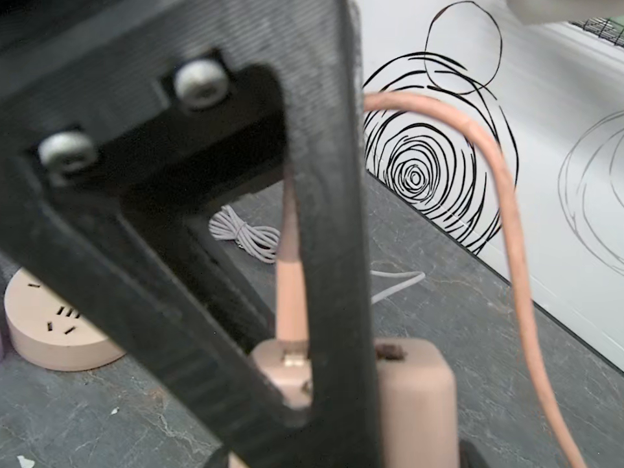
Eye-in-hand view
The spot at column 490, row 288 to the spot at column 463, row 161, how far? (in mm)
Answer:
183 mm
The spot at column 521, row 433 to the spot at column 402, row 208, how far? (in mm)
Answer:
324 mm
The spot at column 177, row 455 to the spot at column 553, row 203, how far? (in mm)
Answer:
509 mm
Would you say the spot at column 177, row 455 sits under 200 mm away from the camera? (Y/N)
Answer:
N
